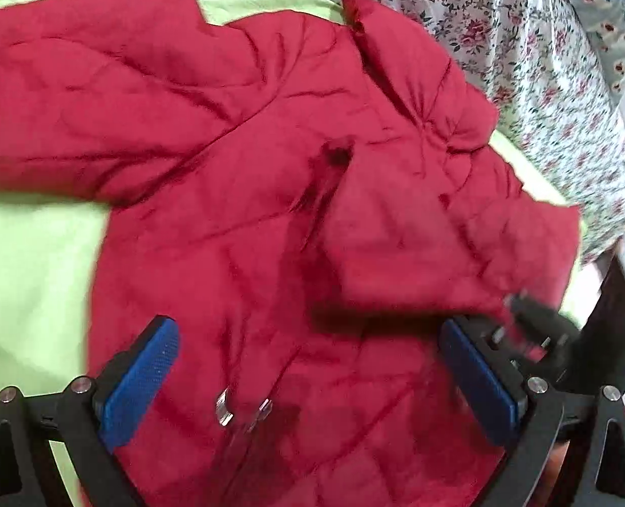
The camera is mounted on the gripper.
Q: Along the viewing direction, how far away is point <230, 474>? (in centimeters) Round it.
A: 13 centimeters
Q: What's the z-distance of point <103, 12> from the camera? (in centimeters) Round it.
A: 12 centimeters
Q: please estimate depth for point <335, 4>
(in centimeters) Round it.
A: 28 centimeters
Q: What depth would a depth sensor at the camera report for point <374, 399>? (in centimeters) Round it.
A: 18 centimeters
Q: point <393, 2> or point <249, 339> nearer to camera
A: point <249, 339>
Q: Q: distance between point <335, 4> and point <230, 474>? (in centimeters) Round it.
A: 44 centimeters
